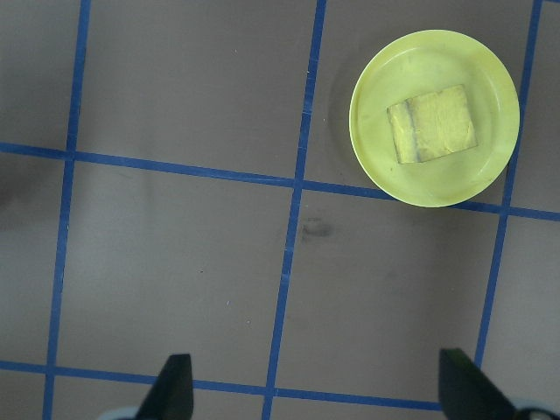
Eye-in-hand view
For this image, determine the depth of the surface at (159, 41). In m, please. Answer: ~0.419m
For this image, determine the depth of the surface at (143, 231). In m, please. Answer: ~0.437m
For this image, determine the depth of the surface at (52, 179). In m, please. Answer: ~0.426m
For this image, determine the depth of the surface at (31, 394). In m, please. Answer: ~0.447m
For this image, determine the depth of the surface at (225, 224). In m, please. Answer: ~0.441m
